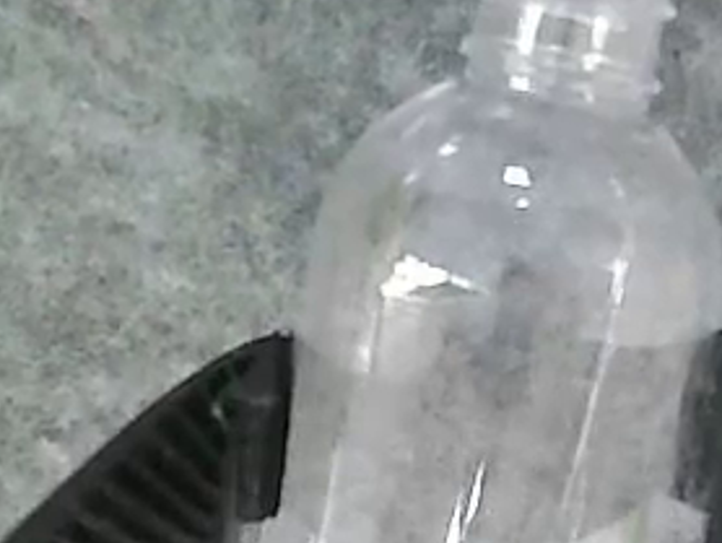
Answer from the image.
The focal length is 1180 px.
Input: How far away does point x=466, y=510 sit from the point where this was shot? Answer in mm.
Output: The estimated depth of point x=466, y=510 from the camera is 140mm.
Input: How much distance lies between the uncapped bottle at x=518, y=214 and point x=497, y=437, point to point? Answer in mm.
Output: A string stretched from the uncapped bottle at x=518, y=214 to point x=497, y=437 would measure 26mm.
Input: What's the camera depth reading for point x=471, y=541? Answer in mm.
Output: Looking through the camera, point x=471, y=541 is about 141mm away.
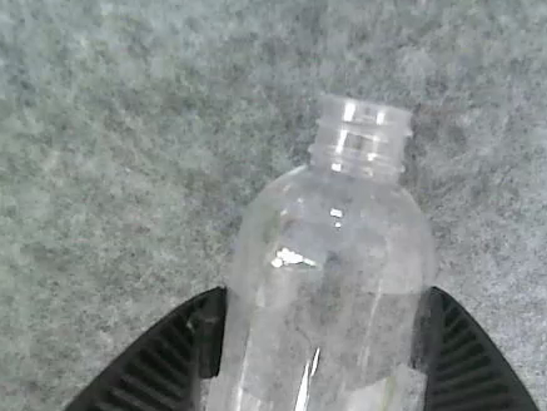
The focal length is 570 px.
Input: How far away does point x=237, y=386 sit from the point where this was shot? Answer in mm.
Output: The estimated depth of point x=237, y=386 from the camera is 137mm.
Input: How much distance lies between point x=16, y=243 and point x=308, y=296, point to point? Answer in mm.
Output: A string stretched from point x=16, y=243 to point x=308, y=296 would measure 69mm.
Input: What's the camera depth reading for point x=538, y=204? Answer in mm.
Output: Looking through the camera, point x=538, y=204 is about 146mm away.
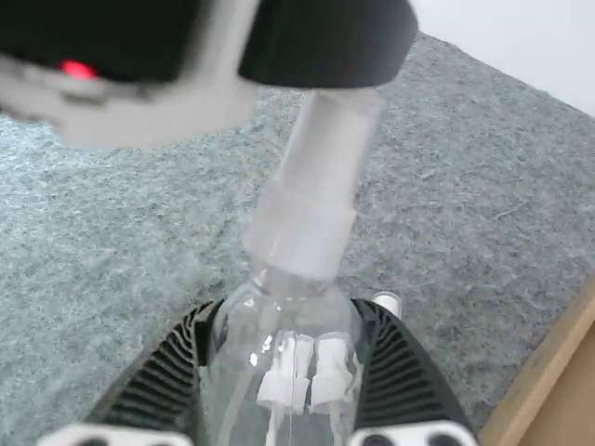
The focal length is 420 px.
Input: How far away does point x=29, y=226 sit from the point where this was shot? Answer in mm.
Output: The estimated depth of point x=29, y=226 from the camera is 269mm.
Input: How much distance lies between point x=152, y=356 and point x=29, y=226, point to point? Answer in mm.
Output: A string stretched from point x=152, y=356 to point x=29, y=226 would measure 224mm.
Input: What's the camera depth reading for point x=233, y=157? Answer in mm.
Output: Looking through the camera, point x=233, y=157 is about 306mm away.
